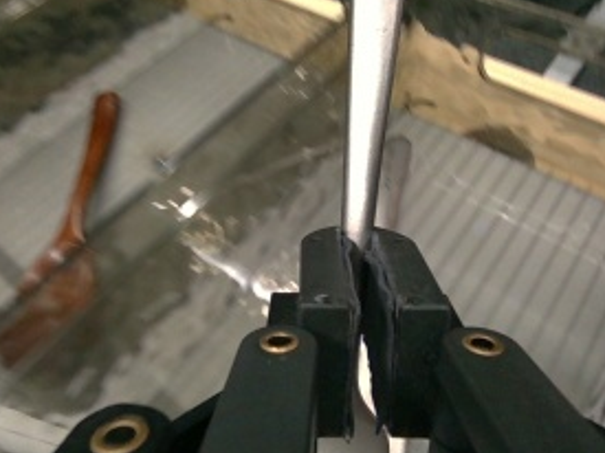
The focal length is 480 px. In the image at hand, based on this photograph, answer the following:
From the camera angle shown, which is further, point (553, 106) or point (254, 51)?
point (254, 51)

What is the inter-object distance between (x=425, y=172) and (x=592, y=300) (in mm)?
101

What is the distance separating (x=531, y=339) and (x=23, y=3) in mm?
318

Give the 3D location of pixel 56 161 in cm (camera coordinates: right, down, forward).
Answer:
(-14.9, -3.9, 28.8)

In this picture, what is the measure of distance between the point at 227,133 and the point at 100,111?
5.70 inches

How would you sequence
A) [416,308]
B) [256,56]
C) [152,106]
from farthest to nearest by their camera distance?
[256,56] → [152,106] → [416,308]

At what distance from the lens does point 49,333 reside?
0.166 m

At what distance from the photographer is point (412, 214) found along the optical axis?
0.246m

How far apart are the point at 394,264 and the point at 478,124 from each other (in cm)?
20.8

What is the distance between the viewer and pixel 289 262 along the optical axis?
9.22 inches

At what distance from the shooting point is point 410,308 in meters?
0.075

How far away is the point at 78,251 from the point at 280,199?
9.9 cm

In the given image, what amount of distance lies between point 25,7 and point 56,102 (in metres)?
0.054

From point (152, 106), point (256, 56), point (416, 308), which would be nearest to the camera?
point (416, 308)

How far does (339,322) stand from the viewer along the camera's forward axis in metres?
0.076

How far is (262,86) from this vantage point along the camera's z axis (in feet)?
0.648

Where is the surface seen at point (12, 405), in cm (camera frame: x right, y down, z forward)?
(-8.4, 5.2, 13.7)

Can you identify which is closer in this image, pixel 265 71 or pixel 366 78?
pixel 366 78

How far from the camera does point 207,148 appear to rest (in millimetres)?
187

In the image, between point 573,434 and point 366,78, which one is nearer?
point 573,434

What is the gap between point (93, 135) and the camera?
286mm

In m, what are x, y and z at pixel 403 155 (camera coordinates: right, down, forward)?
(0.057, -0.040, 0.268)

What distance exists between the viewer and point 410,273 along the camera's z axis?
85mm
